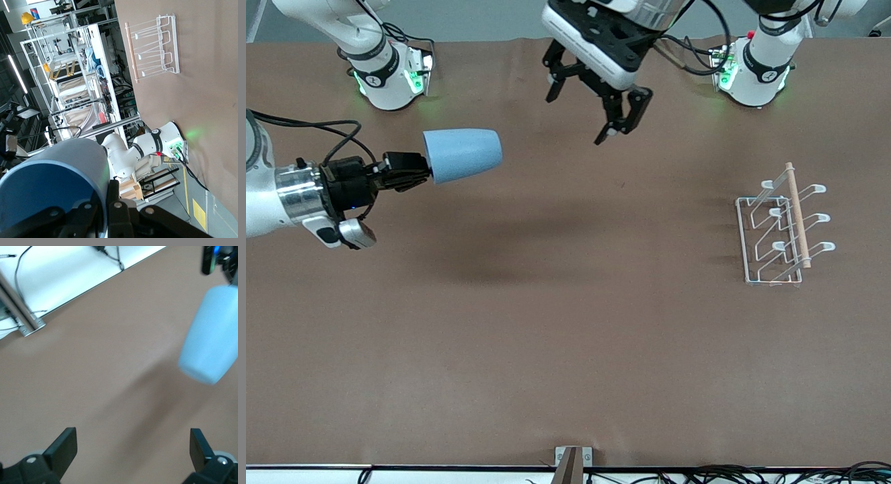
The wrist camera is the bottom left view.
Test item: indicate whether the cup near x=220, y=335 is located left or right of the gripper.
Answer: Pretty sure it's right.
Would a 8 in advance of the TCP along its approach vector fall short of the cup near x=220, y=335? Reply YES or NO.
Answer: NO.
